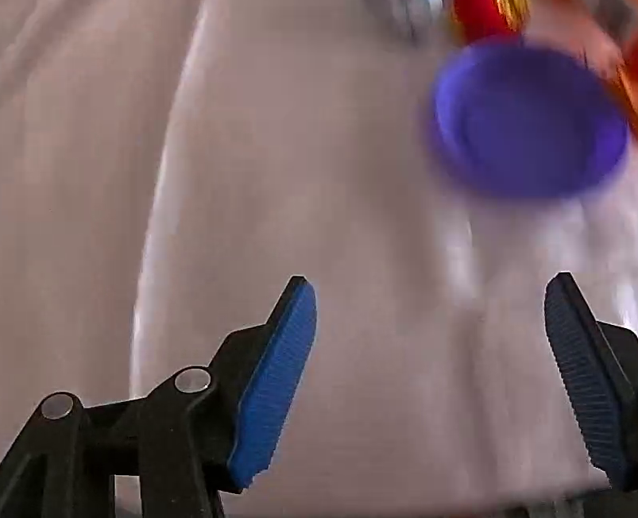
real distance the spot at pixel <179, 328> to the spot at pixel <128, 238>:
4.0 cm
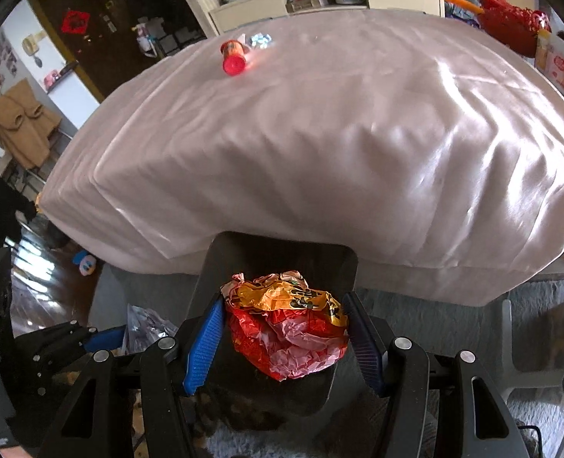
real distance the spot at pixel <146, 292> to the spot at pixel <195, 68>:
57.6 cm
